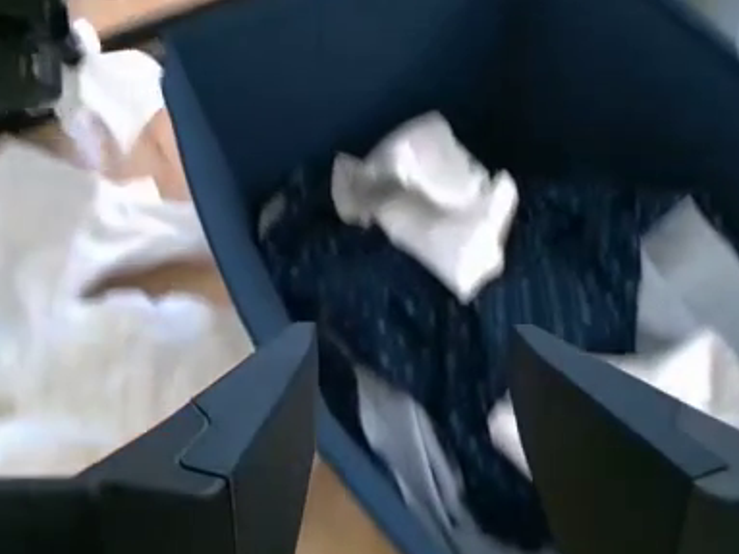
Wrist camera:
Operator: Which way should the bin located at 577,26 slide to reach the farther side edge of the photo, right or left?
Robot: left
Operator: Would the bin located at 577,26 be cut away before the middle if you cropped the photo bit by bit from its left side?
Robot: no
